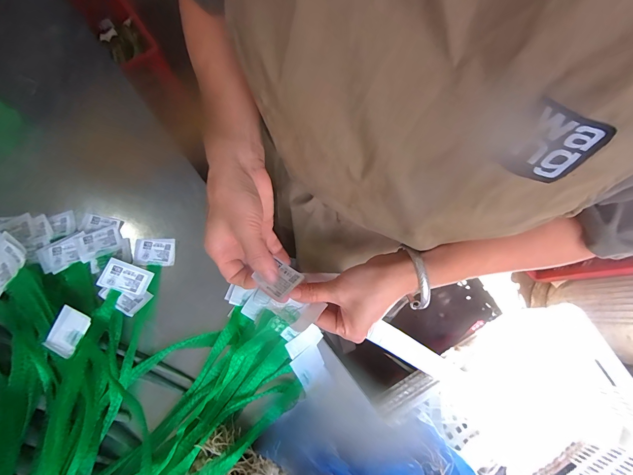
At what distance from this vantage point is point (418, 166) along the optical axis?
21.0 centimetres

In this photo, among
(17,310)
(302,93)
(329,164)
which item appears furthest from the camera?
(17,310)

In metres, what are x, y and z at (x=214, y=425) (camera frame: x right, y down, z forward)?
(-0.121, 0.223, 0.370)

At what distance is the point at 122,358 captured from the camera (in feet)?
1.390

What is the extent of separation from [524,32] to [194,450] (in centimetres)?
45.9

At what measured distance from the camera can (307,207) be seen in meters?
0.367

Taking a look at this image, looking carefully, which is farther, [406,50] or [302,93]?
[302,93]

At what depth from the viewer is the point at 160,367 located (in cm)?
42.7

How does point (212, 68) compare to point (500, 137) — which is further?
point (212, 68)

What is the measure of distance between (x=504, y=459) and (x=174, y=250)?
0.996 metres

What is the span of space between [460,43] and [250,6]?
0.439ft

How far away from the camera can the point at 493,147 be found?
0.583 feet

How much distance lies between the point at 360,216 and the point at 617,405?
3.479 feet

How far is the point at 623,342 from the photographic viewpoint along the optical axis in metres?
0.944

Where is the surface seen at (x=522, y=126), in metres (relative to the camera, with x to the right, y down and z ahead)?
(0.108, -0.058, 0.164)

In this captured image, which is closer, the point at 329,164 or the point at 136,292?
the point at 329,164

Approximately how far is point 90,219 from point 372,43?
49.0cm

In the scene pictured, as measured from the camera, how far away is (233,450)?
1.159 feet

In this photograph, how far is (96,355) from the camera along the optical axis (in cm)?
40.5

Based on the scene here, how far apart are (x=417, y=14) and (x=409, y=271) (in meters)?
0.197

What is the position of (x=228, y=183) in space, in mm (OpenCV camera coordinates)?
(-74, -45, 262)

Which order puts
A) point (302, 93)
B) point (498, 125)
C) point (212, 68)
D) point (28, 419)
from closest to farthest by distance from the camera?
1. point (498, 125)
2. point (302, 93)
3. point (212, 68)
4. point (28, 419)

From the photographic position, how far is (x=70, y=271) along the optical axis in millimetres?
454
